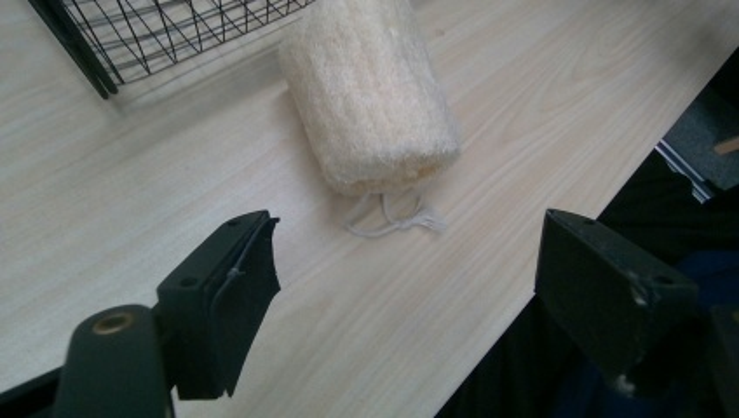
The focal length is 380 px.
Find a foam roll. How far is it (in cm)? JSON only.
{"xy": [379, 122], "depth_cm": 14.4}
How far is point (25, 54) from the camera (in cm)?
17.4
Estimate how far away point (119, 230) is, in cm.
16.2
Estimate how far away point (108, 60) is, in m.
0.174
